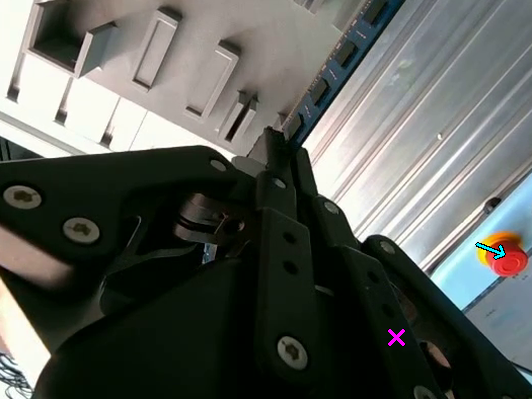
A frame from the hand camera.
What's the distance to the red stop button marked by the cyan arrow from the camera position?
330 mm
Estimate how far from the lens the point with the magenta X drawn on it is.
82 mm
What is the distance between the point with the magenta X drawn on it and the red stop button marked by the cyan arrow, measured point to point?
298 mm
